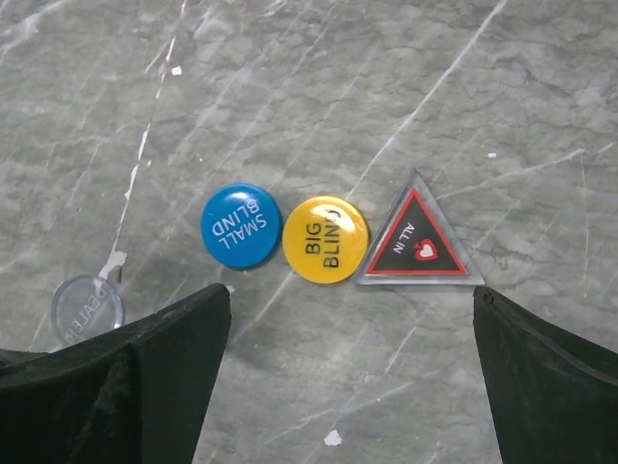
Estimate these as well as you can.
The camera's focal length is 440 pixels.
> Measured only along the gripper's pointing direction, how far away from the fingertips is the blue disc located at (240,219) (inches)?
3.7 in.
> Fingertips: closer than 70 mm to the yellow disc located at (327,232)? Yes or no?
No.
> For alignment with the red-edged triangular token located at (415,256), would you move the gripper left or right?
Right.
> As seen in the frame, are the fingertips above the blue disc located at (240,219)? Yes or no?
No.
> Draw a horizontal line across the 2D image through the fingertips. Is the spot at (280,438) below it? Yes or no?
Yes.
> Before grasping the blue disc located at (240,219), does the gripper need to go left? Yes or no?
Yes.
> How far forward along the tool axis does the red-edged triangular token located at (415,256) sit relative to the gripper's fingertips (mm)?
63 mm.
